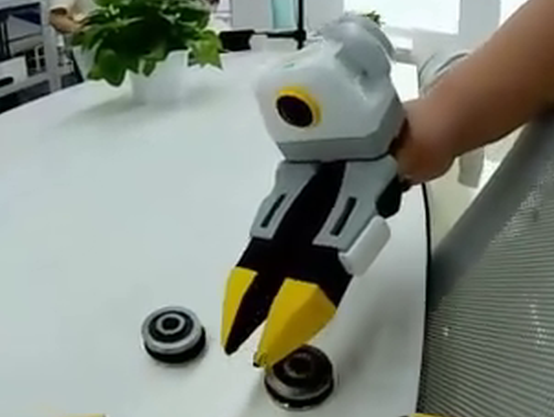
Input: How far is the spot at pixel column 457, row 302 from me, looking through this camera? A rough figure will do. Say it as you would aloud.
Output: Thirty centimetres.
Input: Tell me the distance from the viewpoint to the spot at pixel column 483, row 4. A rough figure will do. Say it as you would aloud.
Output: Four hundred thirty-two centimetres.
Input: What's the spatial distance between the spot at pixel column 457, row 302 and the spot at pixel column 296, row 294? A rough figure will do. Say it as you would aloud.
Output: Eighteen centimetres.
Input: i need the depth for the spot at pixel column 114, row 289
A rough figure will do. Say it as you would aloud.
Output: Thirty-one centimetres.
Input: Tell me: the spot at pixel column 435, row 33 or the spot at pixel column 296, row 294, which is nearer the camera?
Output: The spot at pixel column 296, row 294.
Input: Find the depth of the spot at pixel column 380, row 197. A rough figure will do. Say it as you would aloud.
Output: Twenty-one centimetres.
